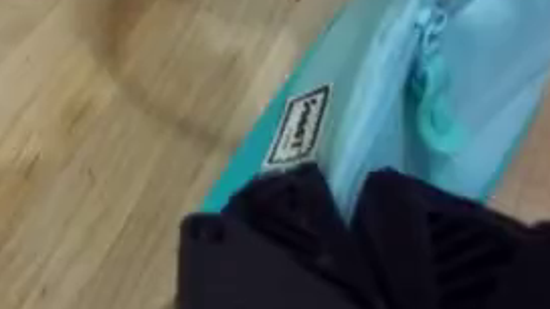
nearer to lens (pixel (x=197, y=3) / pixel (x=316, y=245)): pixel (x=316, y=245)
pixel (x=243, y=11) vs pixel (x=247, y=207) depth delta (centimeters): 18.4
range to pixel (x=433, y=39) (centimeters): 21.4
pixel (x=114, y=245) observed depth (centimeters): 24.7
